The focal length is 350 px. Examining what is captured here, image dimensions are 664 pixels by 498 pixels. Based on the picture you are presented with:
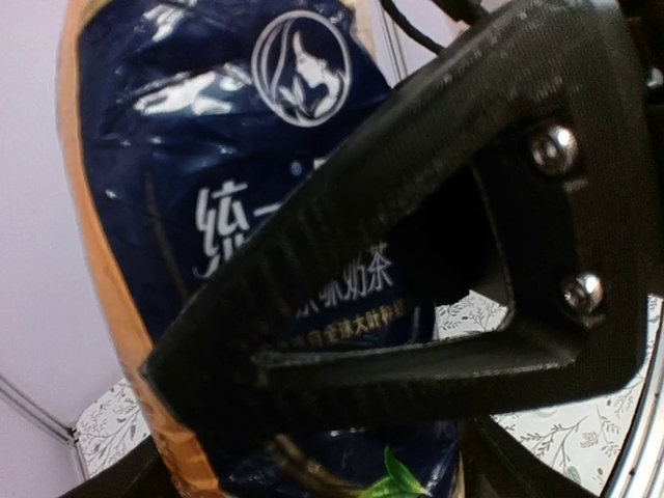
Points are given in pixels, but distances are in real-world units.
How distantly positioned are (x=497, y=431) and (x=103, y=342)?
2.266ft

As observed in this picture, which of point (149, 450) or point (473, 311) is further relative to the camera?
point (473, 311)

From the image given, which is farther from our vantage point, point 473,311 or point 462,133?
point 473,311

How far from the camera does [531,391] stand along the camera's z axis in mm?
45

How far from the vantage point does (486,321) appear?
463 mm

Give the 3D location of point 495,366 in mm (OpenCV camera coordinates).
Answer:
(25, 18, 47)

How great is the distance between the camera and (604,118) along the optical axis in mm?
32

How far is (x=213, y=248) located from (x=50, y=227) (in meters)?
0.587

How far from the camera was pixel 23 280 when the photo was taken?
0.436 meters

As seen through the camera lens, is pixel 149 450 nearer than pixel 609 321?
No

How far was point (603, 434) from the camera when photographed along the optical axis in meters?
0.279

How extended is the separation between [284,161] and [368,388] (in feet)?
0.145

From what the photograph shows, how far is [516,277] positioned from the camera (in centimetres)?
5.1

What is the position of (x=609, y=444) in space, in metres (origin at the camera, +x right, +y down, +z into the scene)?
(0.316, 0.225, 0.266)

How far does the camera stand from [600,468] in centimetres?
25.2

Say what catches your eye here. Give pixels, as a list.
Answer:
- dark-labelled bottle (209, 208)

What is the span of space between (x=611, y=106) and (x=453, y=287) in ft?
0.245

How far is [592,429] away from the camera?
0.949 feet
